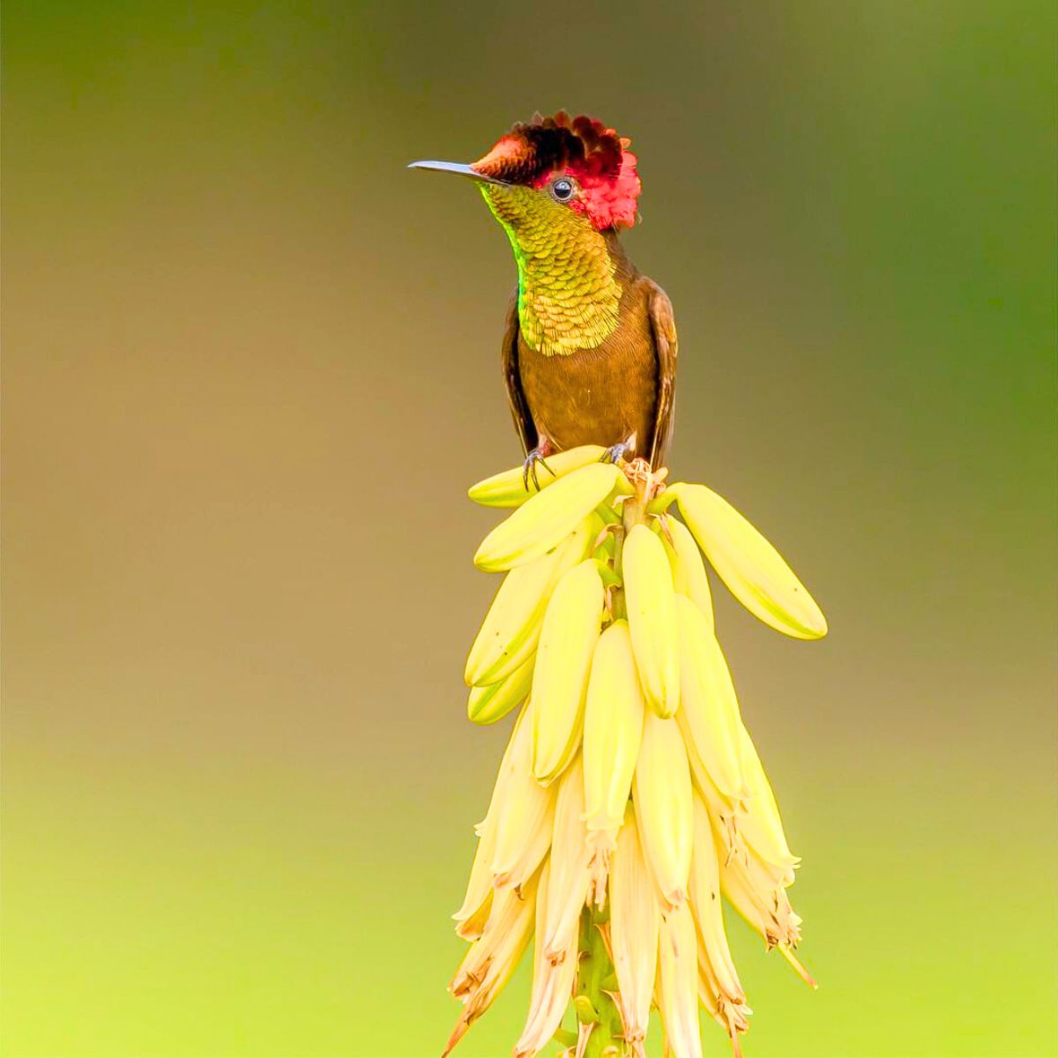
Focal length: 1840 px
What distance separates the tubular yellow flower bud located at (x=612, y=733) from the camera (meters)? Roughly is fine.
Approximately 0.23 meters.
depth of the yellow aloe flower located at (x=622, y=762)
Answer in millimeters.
That's 230 millimeters.
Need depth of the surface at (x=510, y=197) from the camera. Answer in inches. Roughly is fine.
I'd say 12 inches.
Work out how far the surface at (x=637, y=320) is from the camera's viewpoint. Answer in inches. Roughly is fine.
The camera is 13 inches from the surface at (x=637, y=320).
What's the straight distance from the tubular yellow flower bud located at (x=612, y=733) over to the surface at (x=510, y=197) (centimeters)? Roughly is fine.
roughly 11 centimeters
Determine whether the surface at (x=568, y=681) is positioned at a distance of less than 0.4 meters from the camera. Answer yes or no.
yes
